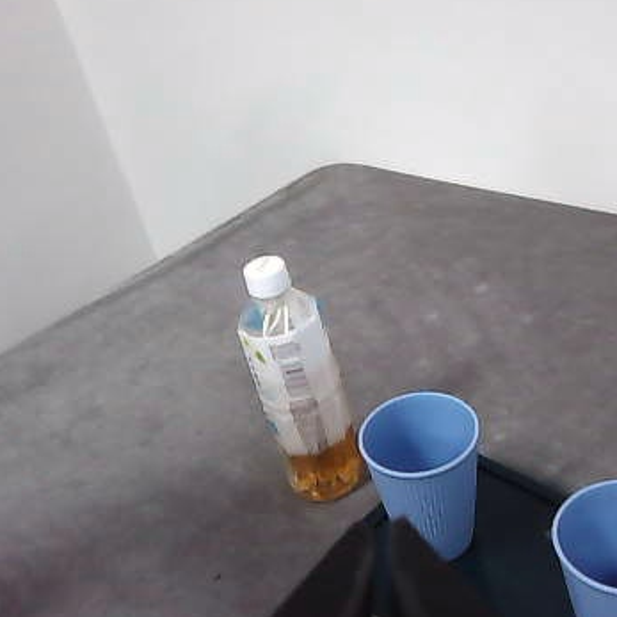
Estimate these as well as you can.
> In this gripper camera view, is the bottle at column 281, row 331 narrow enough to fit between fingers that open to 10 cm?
Yes.
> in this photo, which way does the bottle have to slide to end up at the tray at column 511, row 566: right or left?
Right.
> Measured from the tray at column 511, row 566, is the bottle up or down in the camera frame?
Up.
